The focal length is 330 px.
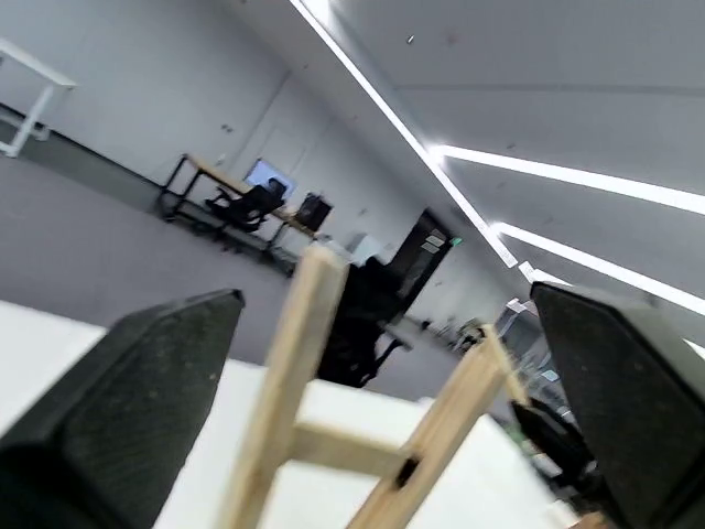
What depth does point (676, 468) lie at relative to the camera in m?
0.055

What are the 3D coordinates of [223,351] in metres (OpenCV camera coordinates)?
(-0.037, 0.018, 0.087)

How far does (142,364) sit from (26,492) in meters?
0.021

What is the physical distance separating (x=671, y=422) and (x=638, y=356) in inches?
0.46

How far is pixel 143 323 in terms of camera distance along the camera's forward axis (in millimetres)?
63

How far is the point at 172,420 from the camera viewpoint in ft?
0.216

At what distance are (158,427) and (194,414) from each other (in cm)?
1.3

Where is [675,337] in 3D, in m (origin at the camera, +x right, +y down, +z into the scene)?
(0.057, 0.010, 0.061)

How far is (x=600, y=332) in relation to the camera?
2.74 inches

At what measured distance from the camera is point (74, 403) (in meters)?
0.046

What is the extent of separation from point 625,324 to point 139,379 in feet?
0.291

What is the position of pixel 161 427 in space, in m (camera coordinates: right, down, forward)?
(-0.038, 0.027, 0.062)

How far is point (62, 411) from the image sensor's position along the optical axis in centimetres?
4.5

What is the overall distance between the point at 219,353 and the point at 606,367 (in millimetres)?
88

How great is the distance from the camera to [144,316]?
0.066m

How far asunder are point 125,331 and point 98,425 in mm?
18

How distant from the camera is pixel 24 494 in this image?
0.042 metres

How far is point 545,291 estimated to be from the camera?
90 millimetres
